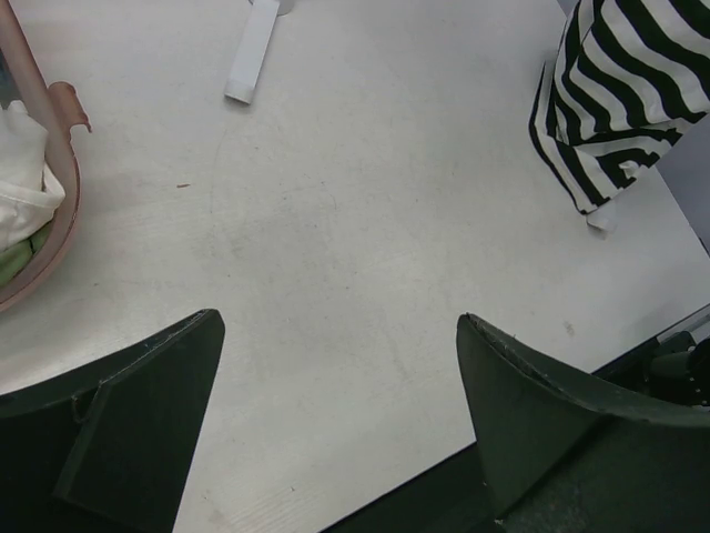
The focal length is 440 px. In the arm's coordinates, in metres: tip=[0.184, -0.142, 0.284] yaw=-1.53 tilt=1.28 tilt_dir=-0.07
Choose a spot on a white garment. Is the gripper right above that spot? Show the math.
White garment: at (30, 191)
Going straight down, the gripper lands at: (247, 393)
Gap right in the image ≈ -0.166 m
Gap up in the image ≈ 0.112 m
Image right, in the arm's axes = (cos(yaw), sin(yaw)) = (cos(-1.53), sin(-1.53)) = (0.041, -0.999)
Image up, in the arm's axes = (-sin(yaw), cos(yaw)) = (0.999, 0.041)
Move = gap right × image right + gap up × image up = -0.166 × (0.041, -0.999) + 0.112 × (0.999, 0.041) = (0.105, 0.170) m
New position = tip + move = (0.184, -0.142) + (0.105, 0.170) = (0.289, 0.028) m
Length of the move = √(0.105² + 0.170²) = 0.200 m
Lined up (within 0.02 m)? 0.200 ≥ 0.02, so no
